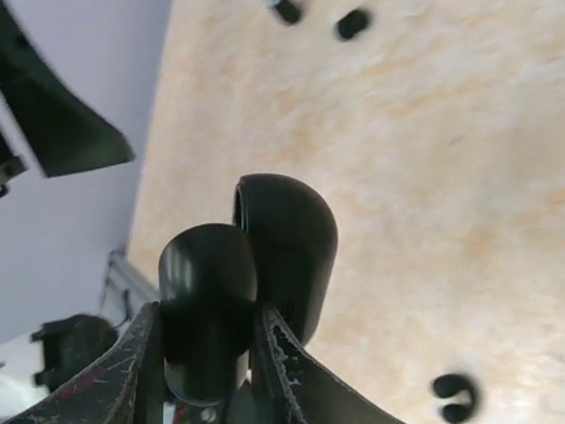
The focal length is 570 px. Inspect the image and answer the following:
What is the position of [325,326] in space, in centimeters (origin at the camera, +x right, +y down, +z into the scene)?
(3.1, 8.5, 41.9)

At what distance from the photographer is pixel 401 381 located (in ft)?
1.17

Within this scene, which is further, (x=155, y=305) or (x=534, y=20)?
(x=534, y=20)

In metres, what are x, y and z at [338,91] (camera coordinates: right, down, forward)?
(0.042, -0.091, 0.441)

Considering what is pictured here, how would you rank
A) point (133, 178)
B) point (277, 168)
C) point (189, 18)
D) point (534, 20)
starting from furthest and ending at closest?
point (133, 178), point (189, 18), point (277, 168), point (534, 20)

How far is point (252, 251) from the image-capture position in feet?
0.43

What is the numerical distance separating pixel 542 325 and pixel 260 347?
0.21m

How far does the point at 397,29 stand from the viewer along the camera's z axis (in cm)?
39.6

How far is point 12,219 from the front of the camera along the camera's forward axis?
74.9 centimetres

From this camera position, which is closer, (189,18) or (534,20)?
(534,20)

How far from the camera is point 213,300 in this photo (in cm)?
12.2

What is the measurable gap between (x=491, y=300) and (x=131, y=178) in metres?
0.62

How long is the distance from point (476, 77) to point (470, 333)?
0.14 metres

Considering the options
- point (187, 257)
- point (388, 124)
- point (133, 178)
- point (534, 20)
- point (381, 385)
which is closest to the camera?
point (187, 257)

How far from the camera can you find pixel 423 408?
33.9cm

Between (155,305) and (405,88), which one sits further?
(405,88)

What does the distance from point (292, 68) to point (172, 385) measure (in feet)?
1.30

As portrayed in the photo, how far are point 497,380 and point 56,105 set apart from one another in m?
0.26

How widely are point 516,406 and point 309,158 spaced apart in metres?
0.24

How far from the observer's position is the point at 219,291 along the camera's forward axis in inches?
4.79

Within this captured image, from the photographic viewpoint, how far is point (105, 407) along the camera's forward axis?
7.9 cm

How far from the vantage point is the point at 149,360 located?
0.341ft

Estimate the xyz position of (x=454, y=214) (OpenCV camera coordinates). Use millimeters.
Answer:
(99, 2, 338)
